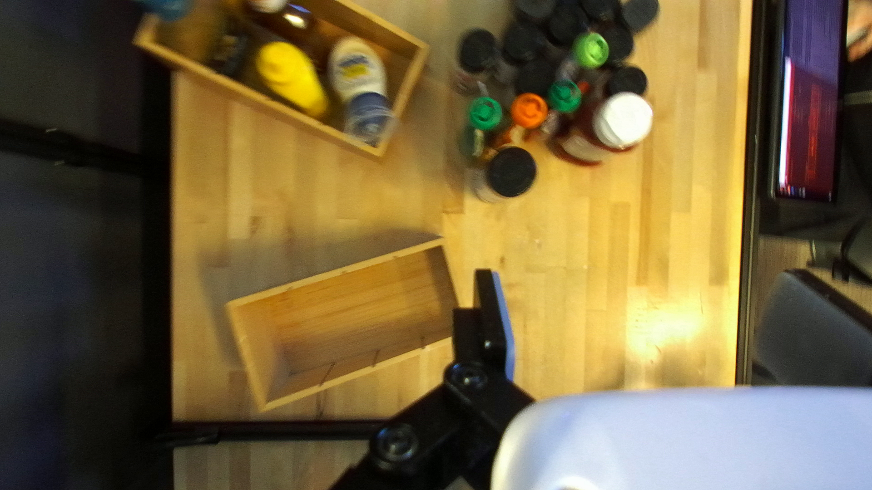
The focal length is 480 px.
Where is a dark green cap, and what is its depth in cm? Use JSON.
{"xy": [486, 111], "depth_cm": 47.7}
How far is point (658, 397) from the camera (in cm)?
8.0
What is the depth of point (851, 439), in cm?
7.1
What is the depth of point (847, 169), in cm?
75.3
